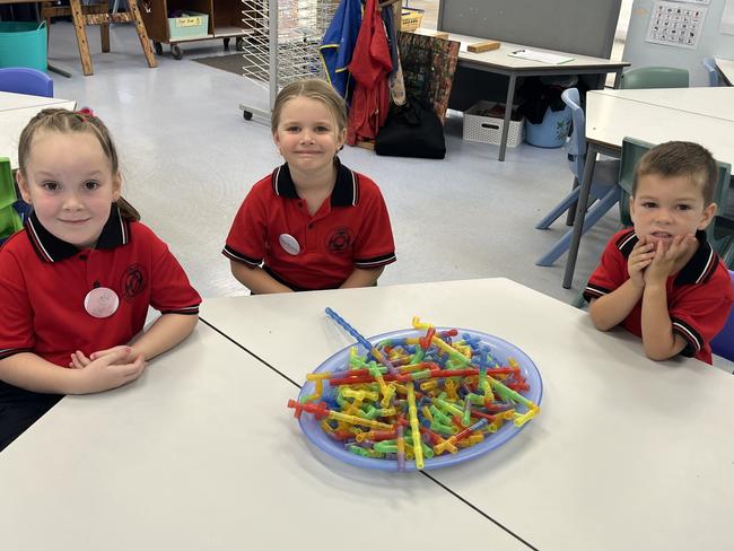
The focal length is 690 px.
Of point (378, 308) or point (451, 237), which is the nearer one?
point (378, 308)

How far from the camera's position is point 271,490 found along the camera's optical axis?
92cm

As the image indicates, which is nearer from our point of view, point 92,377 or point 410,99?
point 92,377

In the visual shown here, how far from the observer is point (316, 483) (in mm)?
935

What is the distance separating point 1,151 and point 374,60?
2.57 m

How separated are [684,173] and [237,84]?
5.20 m

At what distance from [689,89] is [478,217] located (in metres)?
1.24

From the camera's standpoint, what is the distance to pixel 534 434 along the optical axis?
104cm

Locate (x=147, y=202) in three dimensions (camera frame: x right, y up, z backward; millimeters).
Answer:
(-1137, 377, -3566)

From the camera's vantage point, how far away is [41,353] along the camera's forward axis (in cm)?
127

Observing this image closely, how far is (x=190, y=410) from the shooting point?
42.0 inches

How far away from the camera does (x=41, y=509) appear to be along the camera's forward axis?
34.4 inches

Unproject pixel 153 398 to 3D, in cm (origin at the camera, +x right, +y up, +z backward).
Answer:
(-34, -19, -109)

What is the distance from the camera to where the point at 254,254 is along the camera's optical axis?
1.71m

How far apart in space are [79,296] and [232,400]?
0.38 meters

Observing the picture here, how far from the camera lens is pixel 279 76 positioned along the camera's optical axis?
4.90m

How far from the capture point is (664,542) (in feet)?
2.83

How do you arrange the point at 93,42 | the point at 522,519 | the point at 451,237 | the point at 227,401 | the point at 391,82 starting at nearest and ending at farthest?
the point at 522,519, the point at 227,401, the point at 451,237, the point at 391,82, the point at 93,42

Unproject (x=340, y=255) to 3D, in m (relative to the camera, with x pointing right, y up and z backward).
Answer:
(-0.07, 0.05, -1.76)

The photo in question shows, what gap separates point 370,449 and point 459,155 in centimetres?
375

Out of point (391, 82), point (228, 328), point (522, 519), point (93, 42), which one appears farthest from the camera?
point (93, 42)

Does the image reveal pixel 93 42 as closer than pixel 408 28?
No

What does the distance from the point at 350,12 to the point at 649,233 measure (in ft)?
10.8
